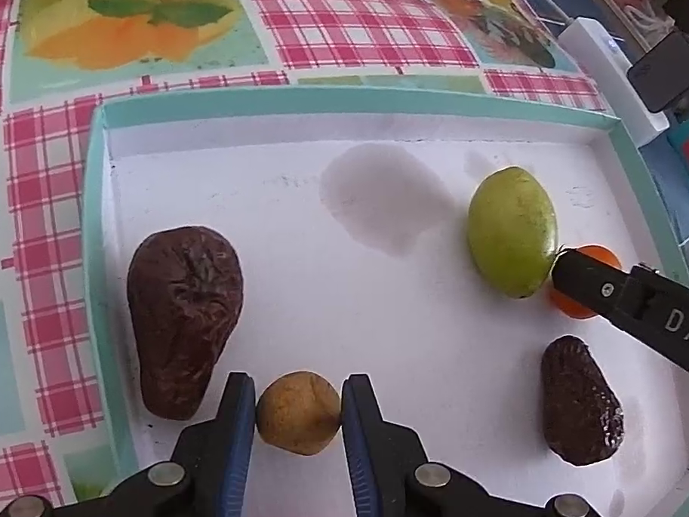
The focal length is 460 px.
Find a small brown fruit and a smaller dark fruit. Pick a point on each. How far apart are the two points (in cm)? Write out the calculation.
Small brown fruit: at (298, 413), depth: about 11.4 cm
Smaller dark fruit: at (581, 401), depth: about 14.8 cm
Gap in the image plane: about 11.1 cm
Depth gap = 14.8 - 11.4 = 3.4 cm
Distance = sqrt(gap in the image plane^2 + depth gap^2) = sqrt(11.1^2 + 3.4^2) = 11.6 cm
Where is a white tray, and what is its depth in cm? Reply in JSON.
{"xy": [361, 126], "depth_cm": 18.6}
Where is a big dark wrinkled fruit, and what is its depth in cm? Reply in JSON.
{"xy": [185, 318], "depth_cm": 12.1}
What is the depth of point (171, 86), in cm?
17.5
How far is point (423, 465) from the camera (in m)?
0.077
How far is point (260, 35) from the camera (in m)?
0.199
